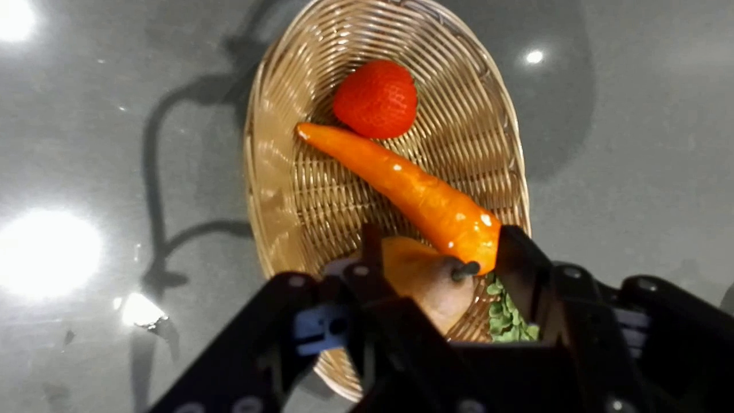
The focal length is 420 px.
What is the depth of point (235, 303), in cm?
24.6
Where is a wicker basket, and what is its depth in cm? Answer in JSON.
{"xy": [273, 194], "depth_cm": 21.7}
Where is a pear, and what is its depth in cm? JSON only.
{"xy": [430, 277], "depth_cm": 17.8}
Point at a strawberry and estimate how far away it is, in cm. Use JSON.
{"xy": [375, 100], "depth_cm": 22.6}
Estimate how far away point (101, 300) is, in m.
0.220
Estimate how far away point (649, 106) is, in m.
0.378
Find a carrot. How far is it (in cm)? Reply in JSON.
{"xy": [409, 191], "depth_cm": 24.0}
